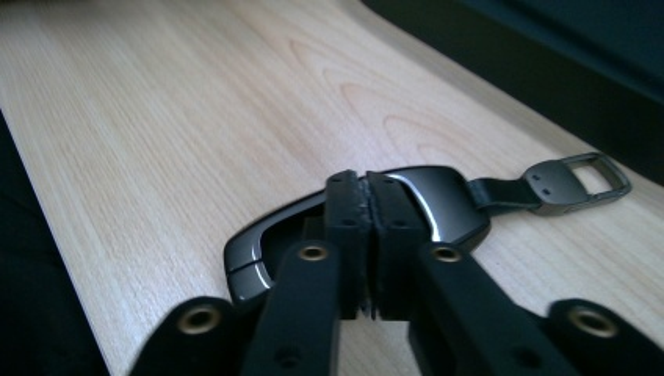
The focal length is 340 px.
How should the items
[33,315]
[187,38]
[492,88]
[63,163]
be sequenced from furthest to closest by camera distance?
[187,38]
[492,88]
[63,163]
[33,315]

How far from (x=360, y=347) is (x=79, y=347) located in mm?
92

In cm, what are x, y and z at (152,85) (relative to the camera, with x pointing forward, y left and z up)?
(17.3, 9.1, 5.2)

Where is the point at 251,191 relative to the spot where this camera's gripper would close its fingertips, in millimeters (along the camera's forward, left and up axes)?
(25, 41, 5)

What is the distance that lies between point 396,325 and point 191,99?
138mm

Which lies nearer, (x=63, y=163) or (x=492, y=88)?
(x=63, y=163)

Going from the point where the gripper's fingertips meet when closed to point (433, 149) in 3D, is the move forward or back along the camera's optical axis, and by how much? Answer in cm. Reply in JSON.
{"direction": "forward", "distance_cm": 3.6}

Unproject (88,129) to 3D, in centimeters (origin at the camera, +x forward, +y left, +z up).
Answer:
(15.8, 11.3, 2.7)

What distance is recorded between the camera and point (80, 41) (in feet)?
0.635

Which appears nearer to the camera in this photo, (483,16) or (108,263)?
(108,263)

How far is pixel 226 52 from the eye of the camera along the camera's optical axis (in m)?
0.186

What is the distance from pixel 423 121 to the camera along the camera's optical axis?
0.157 m

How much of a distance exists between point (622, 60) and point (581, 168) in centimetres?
8.3

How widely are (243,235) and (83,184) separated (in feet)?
0.296

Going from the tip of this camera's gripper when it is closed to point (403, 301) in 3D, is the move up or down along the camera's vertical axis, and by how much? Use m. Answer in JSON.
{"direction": "down", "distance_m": 0.020}

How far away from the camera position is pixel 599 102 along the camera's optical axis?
0.440 feet

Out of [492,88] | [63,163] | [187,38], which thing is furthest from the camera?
[187,38]

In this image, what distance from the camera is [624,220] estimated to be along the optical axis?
5.09 inches

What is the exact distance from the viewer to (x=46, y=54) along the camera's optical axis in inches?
7.42

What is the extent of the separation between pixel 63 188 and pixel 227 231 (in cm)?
7.5

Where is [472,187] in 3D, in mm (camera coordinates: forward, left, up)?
(107, -44, 0)

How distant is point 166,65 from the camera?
0.181m

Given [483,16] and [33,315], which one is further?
[483,16]

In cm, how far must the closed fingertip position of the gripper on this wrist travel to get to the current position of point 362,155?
4.0

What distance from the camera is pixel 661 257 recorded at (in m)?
0.121

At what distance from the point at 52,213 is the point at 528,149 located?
19.9 cm

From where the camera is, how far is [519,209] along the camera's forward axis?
4.94 inches
